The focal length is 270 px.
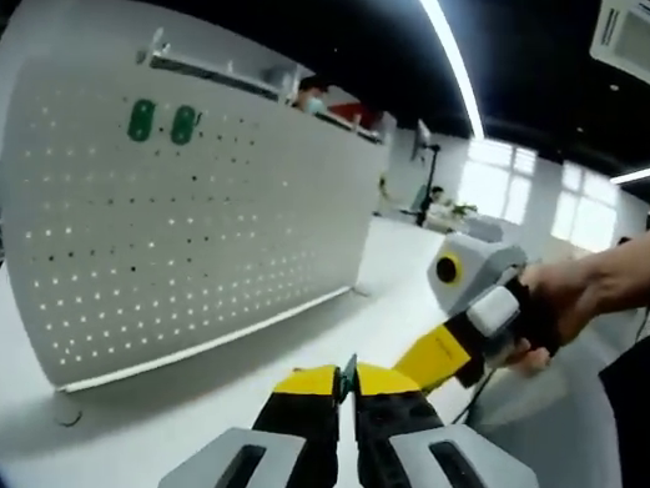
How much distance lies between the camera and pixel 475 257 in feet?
0.596

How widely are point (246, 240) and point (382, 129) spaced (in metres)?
4.555

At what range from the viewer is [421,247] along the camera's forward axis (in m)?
1.339

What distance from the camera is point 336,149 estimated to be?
471 millimetres

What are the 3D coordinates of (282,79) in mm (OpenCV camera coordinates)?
(-498, -1823, 2519)

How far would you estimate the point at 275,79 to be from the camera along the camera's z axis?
103.13 inches

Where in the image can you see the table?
(125, 434)

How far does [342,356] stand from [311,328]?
0.298ft

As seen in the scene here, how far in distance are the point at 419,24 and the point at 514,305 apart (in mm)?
3215

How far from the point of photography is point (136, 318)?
0.261 metres

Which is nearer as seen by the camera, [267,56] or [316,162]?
[316,162]

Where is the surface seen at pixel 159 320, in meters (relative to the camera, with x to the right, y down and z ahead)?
(-0.218, 0.099, 0.288)

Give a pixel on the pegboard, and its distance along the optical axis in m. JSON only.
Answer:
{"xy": [187, 222], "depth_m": 0.292}

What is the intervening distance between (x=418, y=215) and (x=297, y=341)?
195.8 centimetres

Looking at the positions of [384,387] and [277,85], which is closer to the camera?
[384,387]

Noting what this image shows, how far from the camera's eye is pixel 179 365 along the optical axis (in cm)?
31.4

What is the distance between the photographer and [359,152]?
1.769 feet

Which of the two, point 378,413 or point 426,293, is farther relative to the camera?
point 426,293

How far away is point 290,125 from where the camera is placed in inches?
14.46
